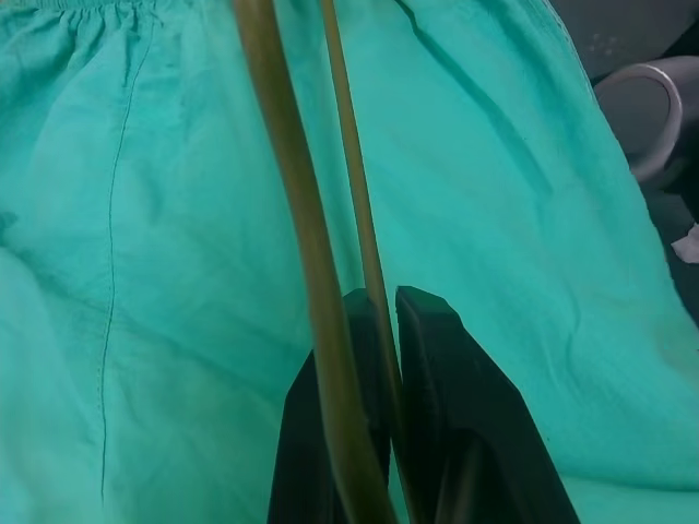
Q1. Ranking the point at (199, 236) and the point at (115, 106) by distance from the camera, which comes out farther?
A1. the point at (115, 106)

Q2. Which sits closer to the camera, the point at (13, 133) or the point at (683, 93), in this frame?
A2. the point at (13, 133)

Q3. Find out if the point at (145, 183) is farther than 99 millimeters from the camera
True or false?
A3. true

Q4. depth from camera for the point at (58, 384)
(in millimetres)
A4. about 139 millimeters

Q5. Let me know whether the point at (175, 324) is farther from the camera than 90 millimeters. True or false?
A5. true

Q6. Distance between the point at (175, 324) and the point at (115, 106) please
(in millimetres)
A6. about 106 millimeters

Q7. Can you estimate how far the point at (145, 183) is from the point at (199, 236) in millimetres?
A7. about 35 millimeters

